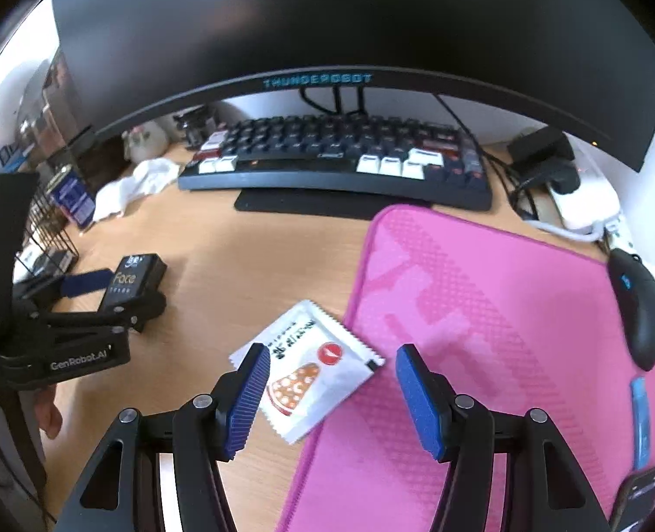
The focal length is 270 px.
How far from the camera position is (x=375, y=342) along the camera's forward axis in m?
0.145

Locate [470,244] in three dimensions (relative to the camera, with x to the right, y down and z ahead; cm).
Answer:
(10.6, -1.8, 18.0)

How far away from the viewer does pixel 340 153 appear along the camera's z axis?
0.226 metres

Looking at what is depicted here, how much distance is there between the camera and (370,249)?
0.187 metres

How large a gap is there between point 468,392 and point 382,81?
193mm

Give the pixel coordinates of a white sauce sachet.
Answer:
(309, 370)

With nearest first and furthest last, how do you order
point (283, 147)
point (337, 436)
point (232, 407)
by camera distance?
point (232, 407) < point (337, 436) < point (283, 147)

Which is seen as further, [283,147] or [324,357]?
[283,147]

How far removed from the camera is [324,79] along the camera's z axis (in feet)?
0.485

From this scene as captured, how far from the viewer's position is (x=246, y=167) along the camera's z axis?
0.789 ft

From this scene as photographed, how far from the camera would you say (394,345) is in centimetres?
14.3

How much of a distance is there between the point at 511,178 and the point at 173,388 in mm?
356

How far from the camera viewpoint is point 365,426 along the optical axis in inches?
4.61

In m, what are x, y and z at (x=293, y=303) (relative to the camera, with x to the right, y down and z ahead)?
(-0.022, 0.024, 0.170)

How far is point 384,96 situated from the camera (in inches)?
10.24

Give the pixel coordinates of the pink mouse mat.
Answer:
(485, 314)

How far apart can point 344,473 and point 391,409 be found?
42 mm

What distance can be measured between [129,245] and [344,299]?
23.3cm

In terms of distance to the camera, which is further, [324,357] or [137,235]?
[137,235]
